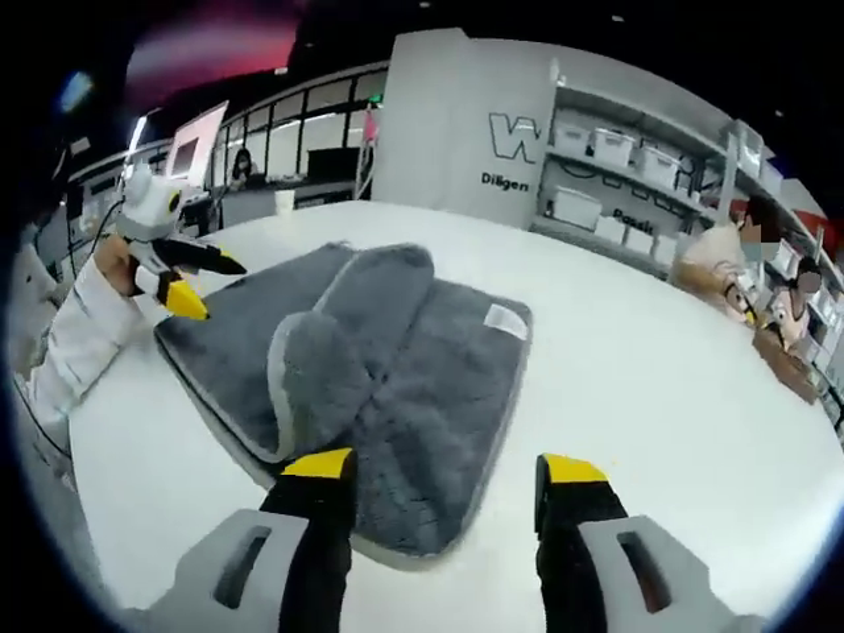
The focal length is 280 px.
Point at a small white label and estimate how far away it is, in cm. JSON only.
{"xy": [503, 317], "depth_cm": 31.3}
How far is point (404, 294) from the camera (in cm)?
32.1
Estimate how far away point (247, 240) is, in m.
0.517
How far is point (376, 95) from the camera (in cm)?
266.0
